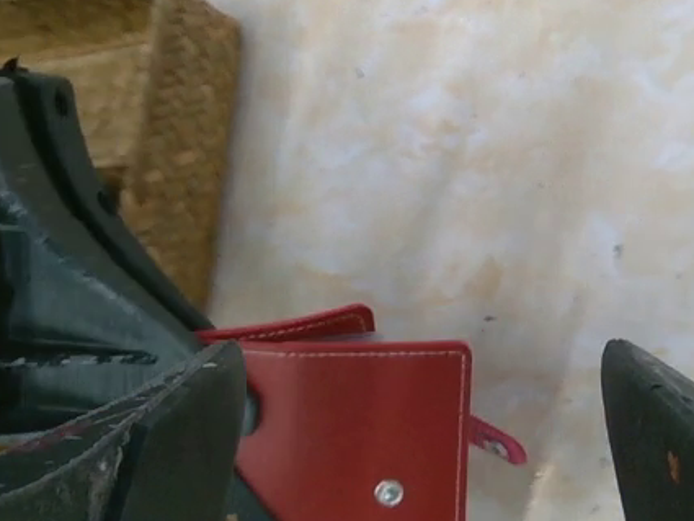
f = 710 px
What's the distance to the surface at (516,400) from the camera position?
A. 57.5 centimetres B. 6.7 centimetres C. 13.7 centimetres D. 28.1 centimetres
D.
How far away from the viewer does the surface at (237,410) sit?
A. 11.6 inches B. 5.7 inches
B.
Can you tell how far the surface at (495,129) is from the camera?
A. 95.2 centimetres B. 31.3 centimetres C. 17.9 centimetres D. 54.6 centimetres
B.
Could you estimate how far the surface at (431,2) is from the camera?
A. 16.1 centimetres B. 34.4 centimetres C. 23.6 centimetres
B.
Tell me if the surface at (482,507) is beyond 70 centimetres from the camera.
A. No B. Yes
A.
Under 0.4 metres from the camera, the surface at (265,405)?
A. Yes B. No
A.
